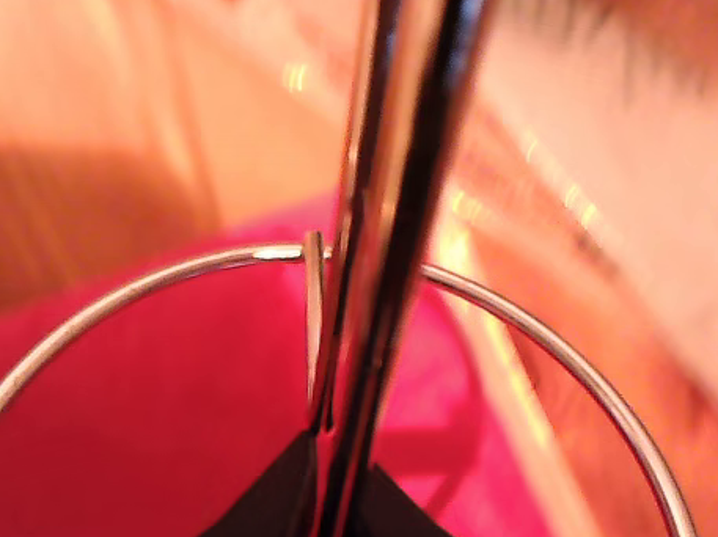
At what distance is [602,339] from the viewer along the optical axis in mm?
226

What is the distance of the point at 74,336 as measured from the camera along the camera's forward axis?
177mm

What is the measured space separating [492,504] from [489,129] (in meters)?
0.113

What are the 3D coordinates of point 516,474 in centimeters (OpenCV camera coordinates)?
(4.6, 6.1, 21.0)

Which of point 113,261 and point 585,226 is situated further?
point 585,226

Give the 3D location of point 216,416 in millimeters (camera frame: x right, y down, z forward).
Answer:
(-38, 40, 187)

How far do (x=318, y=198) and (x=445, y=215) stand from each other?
39mm

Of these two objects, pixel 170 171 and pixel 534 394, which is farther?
pixel 534 394

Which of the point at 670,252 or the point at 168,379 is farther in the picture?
the point at 670,252

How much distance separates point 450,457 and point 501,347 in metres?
0.036

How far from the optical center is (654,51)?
24.9 centimetres

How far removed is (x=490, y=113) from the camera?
0.747 feet

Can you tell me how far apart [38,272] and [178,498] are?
0.228 ft

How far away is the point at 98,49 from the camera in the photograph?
7.69 inches

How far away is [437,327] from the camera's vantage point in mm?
210

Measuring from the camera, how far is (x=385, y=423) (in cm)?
20.1

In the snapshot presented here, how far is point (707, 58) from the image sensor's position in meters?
0.255
